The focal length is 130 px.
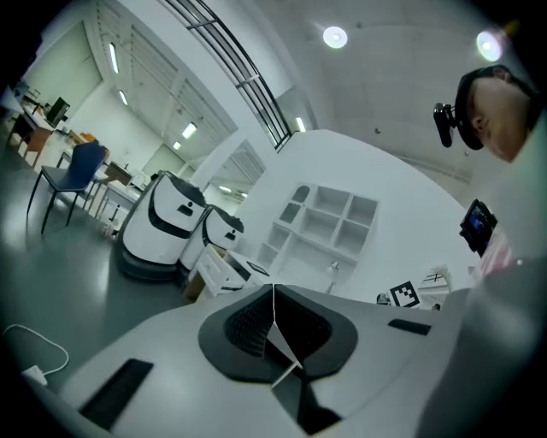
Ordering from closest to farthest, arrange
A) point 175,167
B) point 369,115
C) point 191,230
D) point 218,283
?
point 218,283
point 191,230
point 369,115
point 175,167

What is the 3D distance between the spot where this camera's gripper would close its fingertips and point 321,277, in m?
1.28

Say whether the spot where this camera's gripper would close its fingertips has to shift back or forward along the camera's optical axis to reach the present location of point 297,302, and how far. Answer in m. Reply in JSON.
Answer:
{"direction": "back", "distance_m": 0.033}

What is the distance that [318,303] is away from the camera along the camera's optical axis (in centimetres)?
7.4

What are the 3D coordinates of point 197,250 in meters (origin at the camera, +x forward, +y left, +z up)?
(1.333, 0.850, -0.341)

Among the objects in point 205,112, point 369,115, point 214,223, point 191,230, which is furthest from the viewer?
point 369,115

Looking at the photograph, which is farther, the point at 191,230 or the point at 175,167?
the point at 175,167

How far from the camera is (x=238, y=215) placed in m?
2.28

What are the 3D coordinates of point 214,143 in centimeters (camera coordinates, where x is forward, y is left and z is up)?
(296.1, 152.4, 204.4)

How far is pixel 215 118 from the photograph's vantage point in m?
2.12

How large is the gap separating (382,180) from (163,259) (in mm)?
2587

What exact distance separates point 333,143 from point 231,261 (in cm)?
247.9

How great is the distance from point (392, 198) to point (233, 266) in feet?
6.23

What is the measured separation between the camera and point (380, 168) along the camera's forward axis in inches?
53.30

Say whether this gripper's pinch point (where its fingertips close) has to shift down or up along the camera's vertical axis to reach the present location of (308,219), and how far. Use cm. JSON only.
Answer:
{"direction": "up", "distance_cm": 6.4}

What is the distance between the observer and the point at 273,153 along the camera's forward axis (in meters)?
2.55

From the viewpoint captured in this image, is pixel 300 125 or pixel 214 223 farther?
pixel 300 125

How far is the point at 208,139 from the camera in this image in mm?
2929

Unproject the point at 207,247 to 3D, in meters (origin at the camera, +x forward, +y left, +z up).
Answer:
(0.958, 0.522, -0.219)

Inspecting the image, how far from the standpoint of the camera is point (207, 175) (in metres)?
1.80

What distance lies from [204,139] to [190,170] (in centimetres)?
330.1

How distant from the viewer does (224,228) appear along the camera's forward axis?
146.8 cm

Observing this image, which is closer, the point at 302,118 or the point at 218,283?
the point at 218,283

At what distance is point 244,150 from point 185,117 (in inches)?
80.44

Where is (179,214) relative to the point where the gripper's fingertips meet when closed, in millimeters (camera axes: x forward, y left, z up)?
(933, 862, 109)

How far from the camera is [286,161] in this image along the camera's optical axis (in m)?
2.36

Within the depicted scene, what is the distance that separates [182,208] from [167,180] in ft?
0.94
